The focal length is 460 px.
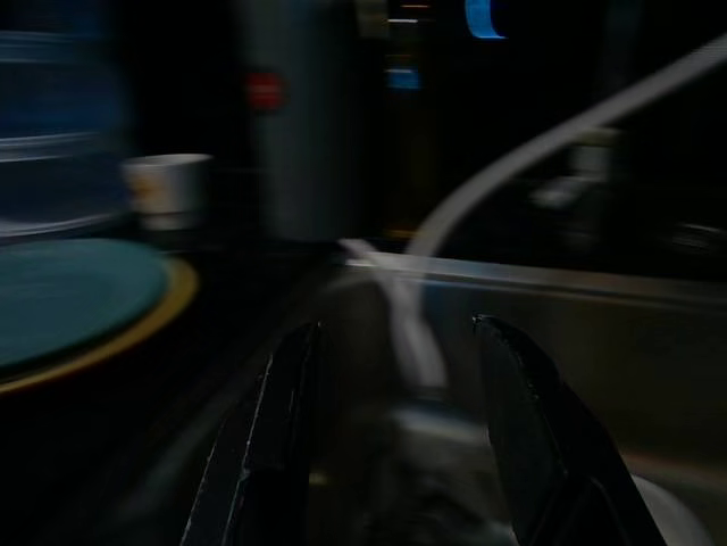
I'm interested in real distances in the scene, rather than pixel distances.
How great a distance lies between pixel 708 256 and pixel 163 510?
0.495 metres

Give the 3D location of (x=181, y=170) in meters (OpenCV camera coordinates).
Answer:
(-0.208, -0.108, 0.529)

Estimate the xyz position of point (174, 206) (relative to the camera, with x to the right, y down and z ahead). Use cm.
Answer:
(-22.0, -6.8, 54.0)

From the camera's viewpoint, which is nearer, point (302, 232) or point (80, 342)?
point (80, 342)

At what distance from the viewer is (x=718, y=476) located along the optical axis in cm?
43.8

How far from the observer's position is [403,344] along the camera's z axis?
46.7cm

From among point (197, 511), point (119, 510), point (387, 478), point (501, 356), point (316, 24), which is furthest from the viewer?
point (387, 478)

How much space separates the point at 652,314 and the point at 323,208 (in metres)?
0.332

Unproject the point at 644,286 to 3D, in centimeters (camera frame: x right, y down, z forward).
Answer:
(26.5, 2.1, 43.1)

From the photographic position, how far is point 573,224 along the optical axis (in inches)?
18.41

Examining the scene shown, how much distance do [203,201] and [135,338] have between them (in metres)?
0.314

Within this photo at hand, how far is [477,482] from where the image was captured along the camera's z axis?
46.6cm

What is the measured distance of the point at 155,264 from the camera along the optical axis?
381 mm

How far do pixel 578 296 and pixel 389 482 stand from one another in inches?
10.48

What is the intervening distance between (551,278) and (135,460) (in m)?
0.382

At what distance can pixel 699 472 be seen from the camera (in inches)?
17.48

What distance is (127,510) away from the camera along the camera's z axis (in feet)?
0.736

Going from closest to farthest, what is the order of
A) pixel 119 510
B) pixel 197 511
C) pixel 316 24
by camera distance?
1. pixel 197 511
2. pixel 119 510
3. pixel 316 24

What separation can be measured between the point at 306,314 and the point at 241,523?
0.363m

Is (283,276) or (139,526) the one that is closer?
(139,526)

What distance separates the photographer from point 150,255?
0.396 m

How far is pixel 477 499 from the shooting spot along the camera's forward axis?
449mm
